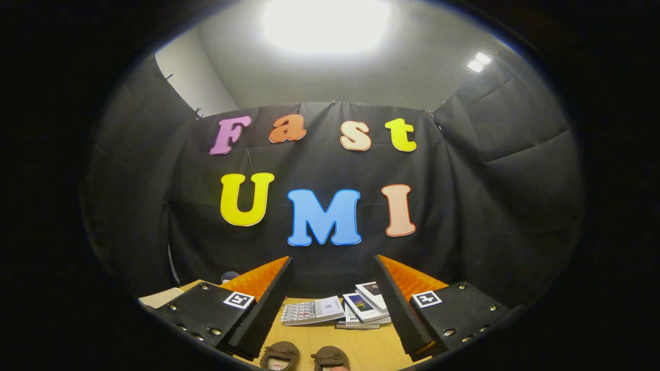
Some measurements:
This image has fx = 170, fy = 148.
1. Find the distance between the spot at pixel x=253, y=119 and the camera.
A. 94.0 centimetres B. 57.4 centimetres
A.
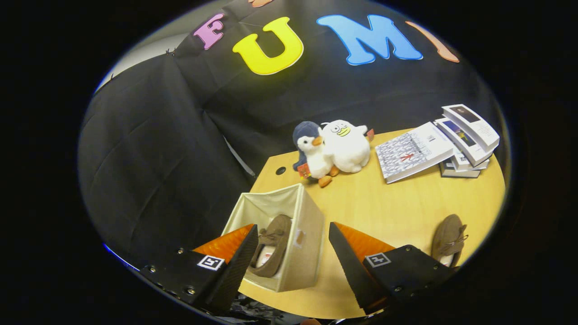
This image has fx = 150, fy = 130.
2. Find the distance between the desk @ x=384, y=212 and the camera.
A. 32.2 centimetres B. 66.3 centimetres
A.
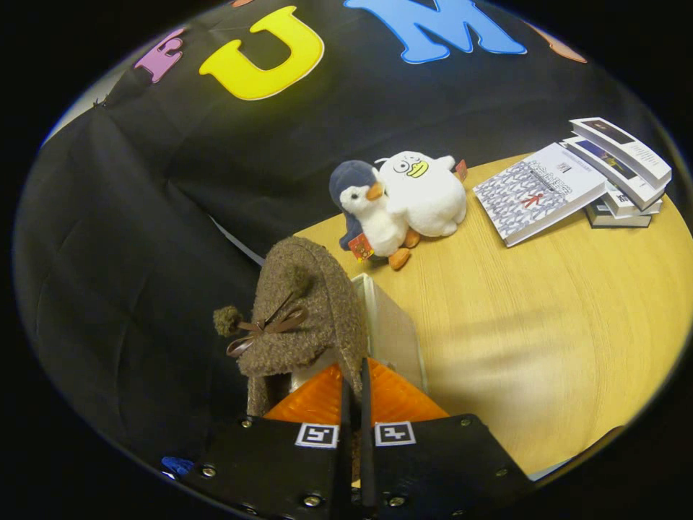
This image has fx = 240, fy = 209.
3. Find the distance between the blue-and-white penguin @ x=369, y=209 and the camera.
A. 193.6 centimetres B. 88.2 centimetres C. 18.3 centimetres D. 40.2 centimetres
D.
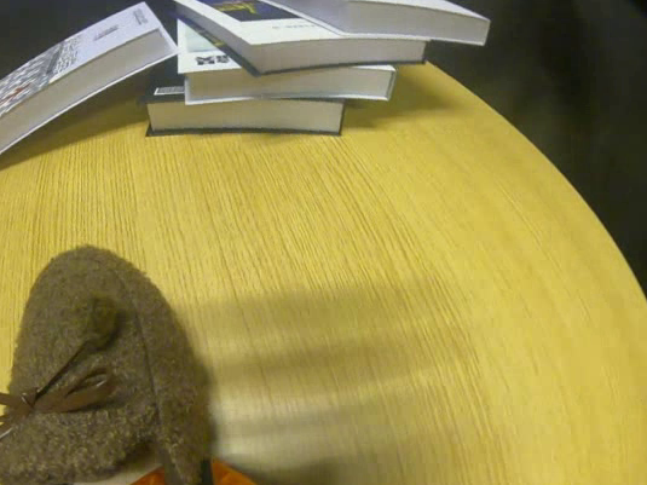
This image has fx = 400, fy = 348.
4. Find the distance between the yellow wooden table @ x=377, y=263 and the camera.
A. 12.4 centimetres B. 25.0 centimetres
B.
